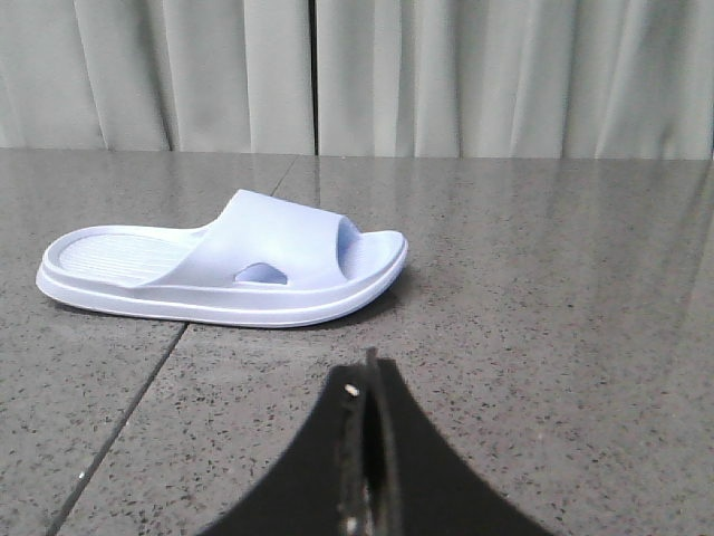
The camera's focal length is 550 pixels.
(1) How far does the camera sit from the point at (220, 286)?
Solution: Looks like 322mm.
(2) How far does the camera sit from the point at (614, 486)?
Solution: Looks like 218mm.
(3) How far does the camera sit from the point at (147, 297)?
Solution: Looks like 330mm.
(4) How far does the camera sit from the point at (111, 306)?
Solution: Looks like 334mm.
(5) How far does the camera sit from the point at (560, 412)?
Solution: Looks like 258mm.
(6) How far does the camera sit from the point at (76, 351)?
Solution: Looks like 304mm.
